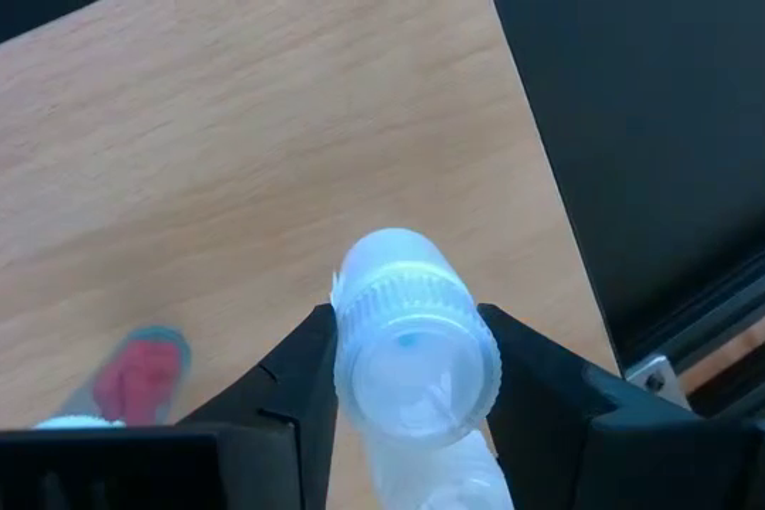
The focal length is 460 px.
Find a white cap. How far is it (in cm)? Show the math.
Position in the image: (420, 353)
Edge pixels: (339, 340), (490, 335)
Span in pixels = √((490 - 339)² + (340 - 335)²) = 151 px
Real span ≈ 2.8 cm
Depth = focal length · real span / span in pixels = 460 · 2.8 / 151 = 8.5 cm
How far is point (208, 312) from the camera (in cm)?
14.6
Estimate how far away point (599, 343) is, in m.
0.168
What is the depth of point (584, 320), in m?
0.165
